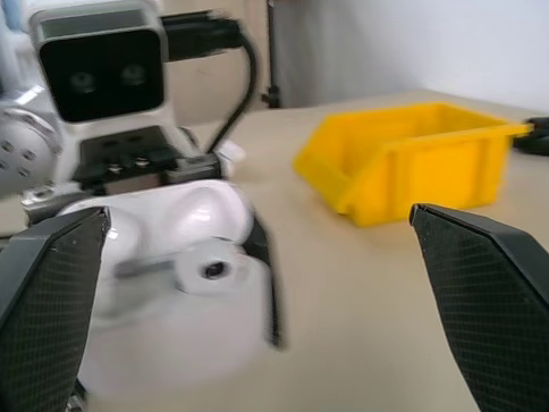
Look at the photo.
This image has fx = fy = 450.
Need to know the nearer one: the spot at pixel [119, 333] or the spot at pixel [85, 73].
spot at pixel [119, 333]
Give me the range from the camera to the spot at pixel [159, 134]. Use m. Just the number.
0.181
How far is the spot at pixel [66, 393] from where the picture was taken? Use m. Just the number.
0.074
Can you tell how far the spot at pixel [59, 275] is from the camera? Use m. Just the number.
0.073
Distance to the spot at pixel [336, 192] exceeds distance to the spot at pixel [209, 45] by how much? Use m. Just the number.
0.235
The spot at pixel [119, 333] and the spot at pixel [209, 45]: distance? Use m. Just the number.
0.120
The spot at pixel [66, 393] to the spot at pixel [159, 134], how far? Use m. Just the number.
0.124
